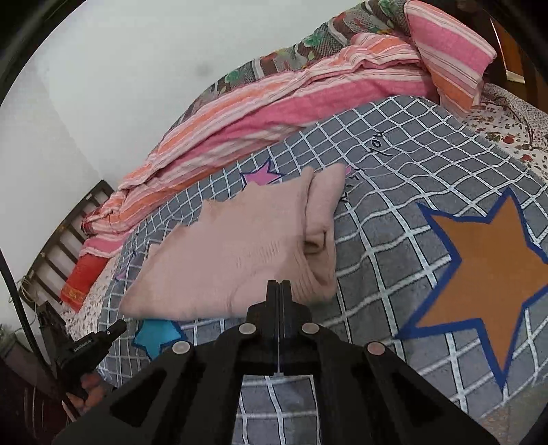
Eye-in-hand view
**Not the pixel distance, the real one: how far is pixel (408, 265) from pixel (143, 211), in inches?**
32.8 in.

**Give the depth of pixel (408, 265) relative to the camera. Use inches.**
5.8 in.

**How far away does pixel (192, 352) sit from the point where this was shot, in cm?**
6.4 cm.

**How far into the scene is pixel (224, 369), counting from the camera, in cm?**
5.7 cm.

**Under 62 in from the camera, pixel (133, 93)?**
Yes.

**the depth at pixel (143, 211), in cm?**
69.0 cm.

